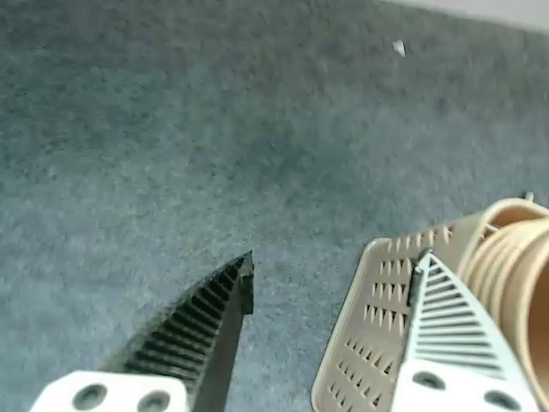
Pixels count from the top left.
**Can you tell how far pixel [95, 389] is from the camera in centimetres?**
7.3

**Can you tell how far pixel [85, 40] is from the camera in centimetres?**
34.5

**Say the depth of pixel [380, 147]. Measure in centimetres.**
34.1

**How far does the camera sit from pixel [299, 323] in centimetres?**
30.2

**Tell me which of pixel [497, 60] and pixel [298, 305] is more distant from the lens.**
pixel [497, 60]

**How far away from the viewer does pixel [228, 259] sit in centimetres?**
30.8

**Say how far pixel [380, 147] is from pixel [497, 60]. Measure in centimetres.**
15.0

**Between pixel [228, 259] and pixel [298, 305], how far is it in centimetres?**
6.6

